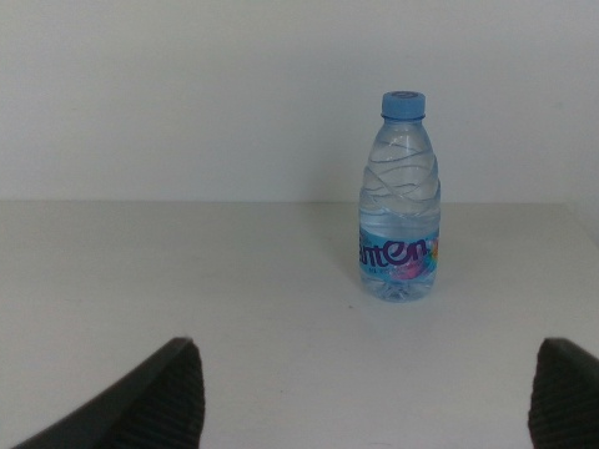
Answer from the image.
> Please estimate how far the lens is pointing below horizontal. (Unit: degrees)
25
